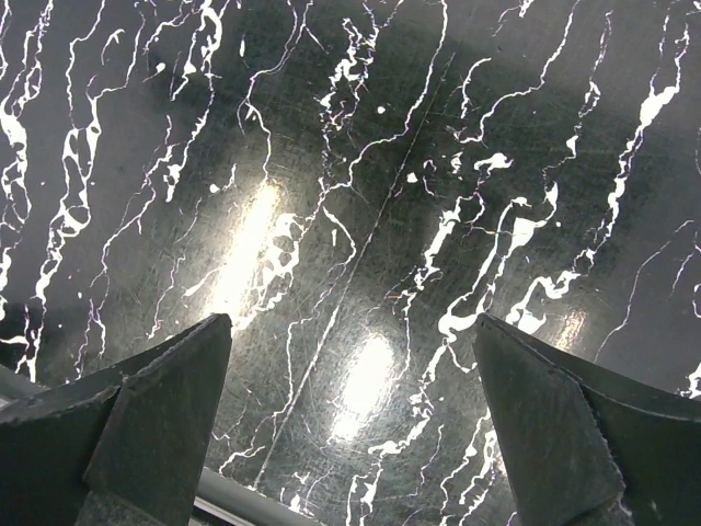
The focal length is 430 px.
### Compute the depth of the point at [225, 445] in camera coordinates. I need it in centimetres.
31.9

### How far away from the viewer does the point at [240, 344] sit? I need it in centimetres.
30.9

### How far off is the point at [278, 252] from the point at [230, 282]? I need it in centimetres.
4.1

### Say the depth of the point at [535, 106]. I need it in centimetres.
27.0

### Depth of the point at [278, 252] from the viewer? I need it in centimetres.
29.8

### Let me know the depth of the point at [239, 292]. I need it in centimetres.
30.4

